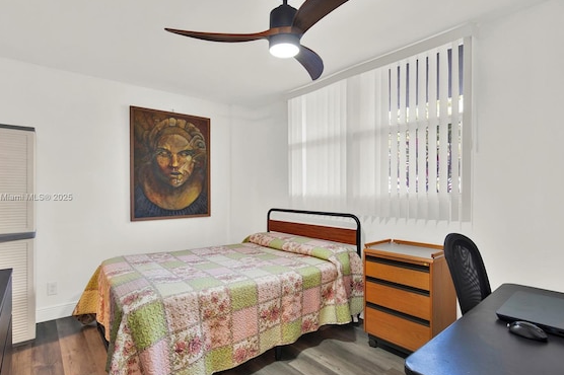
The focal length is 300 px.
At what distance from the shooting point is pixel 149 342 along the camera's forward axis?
1.59 metres

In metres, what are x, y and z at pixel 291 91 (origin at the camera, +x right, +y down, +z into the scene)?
(0.11, -1.18, 3.77)

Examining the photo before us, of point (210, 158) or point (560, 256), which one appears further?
point (210, 158)

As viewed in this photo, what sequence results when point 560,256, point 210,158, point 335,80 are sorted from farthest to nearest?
point 210,158 > point 335,80 > point 560,256

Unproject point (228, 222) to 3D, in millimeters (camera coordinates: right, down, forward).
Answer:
(-761, 500, 4221)

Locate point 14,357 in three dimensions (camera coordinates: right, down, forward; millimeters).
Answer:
(-2066, 1313, 2181)

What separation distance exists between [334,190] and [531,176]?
5.35 feet

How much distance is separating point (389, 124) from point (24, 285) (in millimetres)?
3454

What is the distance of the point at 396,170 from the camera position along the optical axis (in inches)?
109

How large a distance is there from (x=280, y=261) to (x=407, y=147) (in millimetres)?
1497

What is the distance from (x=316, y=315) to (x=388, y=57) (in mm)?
2344

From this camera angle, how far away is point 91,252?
310 cm

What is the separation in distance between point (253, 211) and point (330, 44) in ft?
8.40

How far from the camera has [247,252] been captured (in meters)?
3.10

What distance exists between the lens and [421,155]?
2582 mm

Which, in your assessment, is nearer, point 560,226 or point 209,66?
point 560,226

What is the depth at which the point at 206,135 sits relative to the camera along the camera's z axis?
398 cm

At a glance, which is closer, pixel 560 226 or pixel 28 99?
pixel 560 226

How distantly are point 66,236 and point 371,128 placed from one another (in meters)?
3.24

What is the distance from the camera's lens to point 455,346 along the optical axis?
97cm

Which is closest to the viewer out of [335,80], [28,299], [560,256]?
[560,256]

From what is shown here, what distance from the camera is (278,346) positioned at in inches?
88.7

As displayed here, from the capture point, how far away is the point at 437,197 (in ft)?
8.21
